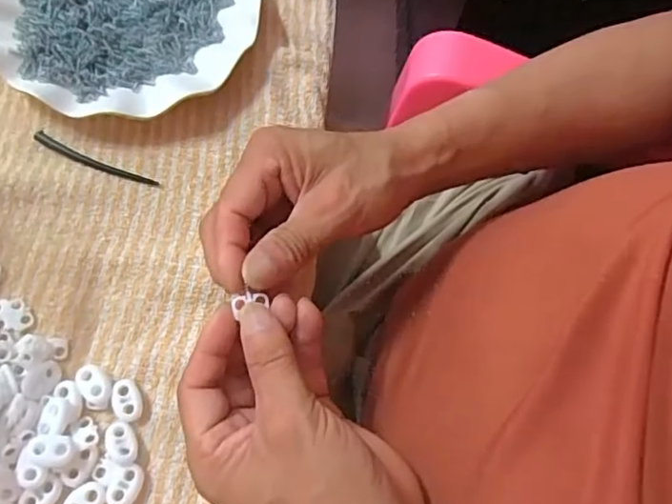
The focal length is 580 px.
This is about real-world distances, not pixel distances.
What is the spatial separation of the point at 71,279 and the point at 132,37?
177 mm

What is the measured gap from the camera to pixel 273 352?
260 millimetres

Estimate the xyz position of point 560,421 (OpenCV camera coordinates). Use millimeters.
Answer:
(88, 68, 246)

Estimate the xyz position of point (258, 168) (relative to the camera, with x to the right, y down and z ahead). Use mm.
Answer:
(-40, -42, 286)

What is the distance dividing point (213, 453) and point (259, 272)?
0.281 feet

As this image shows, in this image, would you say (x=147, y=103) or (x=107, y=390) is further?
(x=147, y=103)

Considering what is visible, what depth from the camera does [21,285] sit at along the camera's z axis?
1.045 feet

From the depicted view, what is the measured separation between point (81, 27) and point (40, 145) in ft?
0.290

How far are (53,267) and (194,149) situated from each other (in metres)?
0.115

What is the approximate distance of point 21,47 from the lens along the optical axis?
0.360m

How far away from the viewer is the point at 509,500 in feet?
0.807

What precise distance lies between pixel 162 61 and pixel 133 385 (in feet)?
0.716

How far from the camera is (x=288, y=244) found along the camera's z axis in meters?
0.286

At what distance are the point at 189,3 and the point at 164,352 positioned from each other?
24.7 cm

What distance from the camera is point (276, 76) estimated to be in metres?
0.392

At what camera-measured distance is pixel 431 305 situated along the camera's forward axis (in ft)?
1.081

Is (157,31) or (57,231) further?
(157,31)

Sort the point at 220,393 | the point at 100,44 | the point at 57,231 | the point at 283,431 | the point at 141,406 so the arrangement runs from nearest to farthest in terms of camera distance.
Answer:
the point at 283,431
the point at 220,393
the point at 141,406
the point at 57,231
the point at 100,44

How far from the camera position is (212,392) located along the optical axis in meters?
0.270

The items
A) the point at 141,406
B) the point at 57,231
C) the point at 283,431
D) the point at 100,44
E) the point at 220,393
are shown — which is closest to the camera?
the point at 283,431

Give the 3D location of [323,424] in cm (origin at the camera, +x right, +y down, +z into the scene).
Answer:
(-0.6, 7.1, 24.1)

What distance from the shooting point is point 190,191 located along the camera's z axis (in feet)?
1.174

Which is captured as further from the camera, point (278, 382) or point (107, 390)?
point (107, 390)
